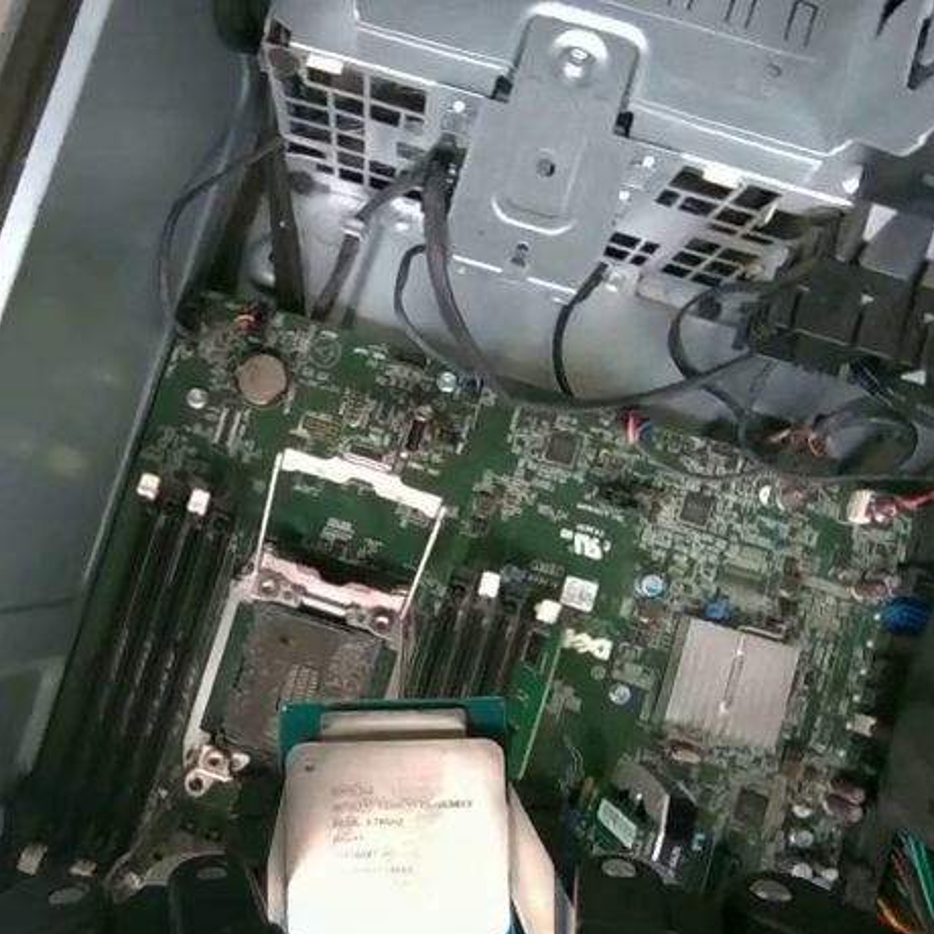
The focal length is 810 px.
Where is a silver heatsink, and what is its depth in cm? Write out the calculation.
Location: (729, 681)
Endpoints: (669, 672), (789, 703)
Size in pixels = sqrt((789 - 669)^2 + (703 - 672)^2) = 124 px
Actual size ≈ 4.7 cm
Depth = focal length * actual size / size in pixels = 810 * 4.7 / 124 = 30.7 cm
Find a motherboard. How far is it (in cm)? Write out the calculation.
Location: (346, 526)
Endpoints: (104, 572), (867, 759)
Size in pixels = sqrt((867 - 104)^2 + (759 - 572)^2) = 786 px
Actual size ≈ 30.9 cm
Depth = focal length * actual size / size in pixels = 810 * 30.9 / 786 = 31.8 cm
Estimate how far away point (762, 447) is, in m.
0.316
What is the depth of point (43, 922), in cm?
9.8
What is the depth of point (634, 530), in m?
0.320
